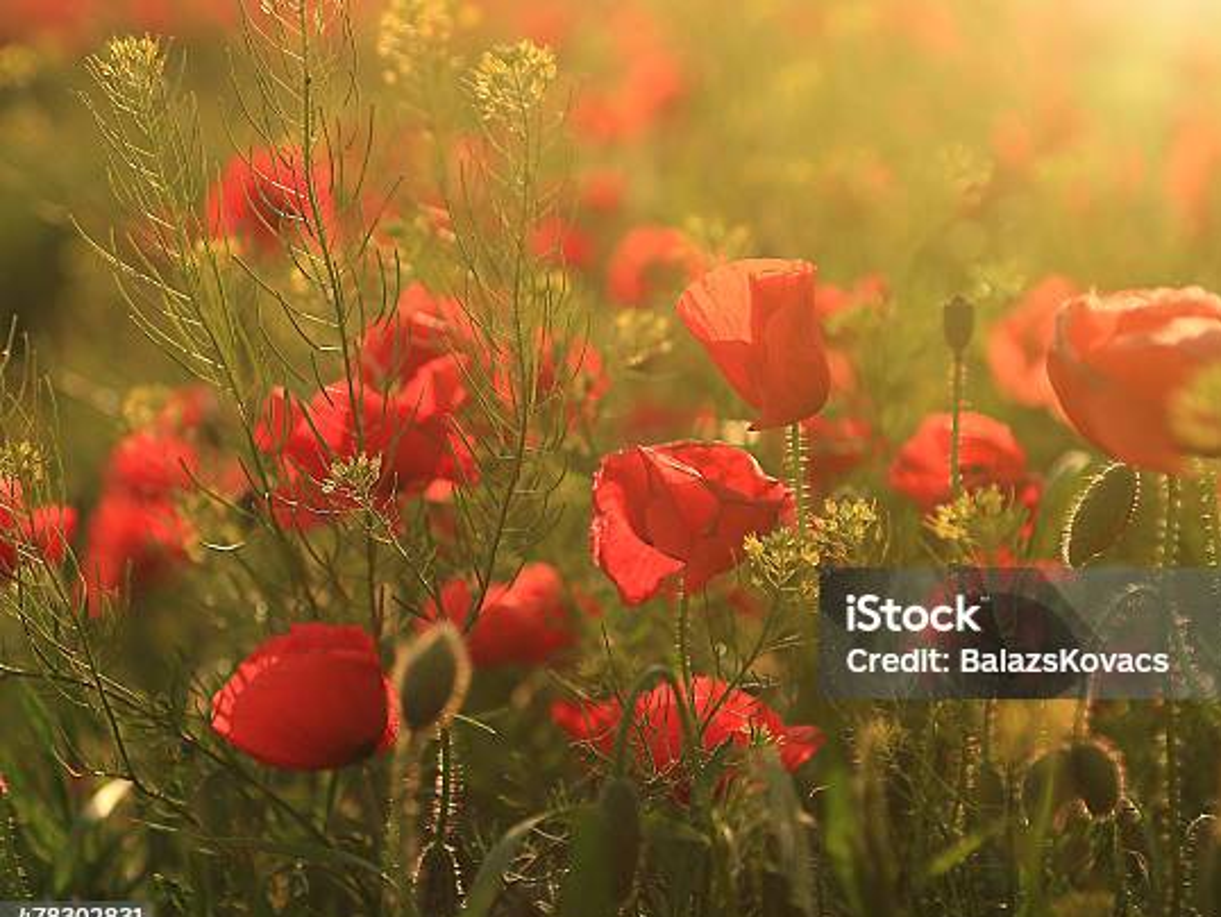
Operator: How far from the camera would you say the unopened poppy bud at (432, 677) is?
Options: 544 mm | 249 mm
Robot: 544 mm
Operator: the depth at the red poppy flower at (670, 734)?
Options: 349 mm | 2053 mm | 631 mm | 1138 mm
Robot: 631 mm
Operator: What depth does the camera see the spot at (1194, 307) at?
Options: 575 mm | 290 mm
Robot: 575 mm
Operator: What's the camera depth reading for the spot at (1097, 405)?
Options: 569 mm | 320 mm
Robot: 569 mm
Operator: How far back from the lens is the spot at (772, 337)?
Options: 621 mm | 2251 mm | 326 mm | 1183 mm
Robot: 621 mm
